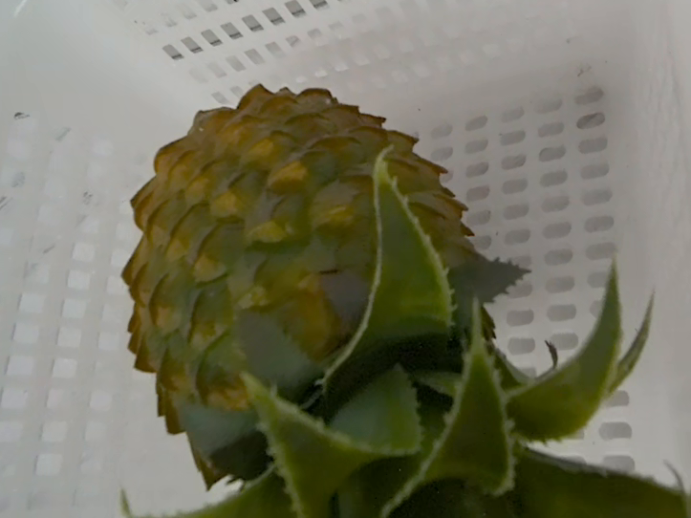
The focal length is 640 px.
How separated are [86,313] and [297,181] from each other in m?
0.183

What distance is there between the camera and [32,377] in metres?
0.291

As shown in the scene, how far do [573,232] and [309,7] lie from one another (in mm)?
131

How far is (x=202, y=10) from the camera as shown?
0.273m

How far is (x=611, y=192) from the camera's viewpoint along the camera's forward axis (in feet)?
0.714

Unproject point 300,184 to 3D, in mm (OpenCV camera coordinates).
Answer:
(-9, -16, 152)

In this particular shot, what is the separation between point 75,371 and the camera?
302 mm

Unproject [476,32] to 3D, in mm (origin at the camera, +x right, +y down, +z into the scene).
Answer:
(52, -84, 244)

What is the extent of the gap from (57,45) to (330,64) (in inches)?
4.50

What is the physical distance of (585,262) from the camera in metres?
0.214

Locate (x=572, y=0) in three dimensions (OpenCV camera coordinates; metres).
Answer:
(0.083, -0.089, 0.218)

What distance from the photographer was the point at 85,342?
305 mm

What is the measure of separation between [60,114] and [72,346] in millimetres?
91

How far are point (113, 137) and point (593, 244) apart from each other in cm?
21.8

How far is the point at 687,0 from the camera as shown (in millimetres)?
126

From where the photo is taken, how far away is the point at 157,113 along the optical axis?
0.327 metres

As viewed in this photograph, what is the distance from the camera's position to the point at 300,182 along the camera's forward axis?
0.153m
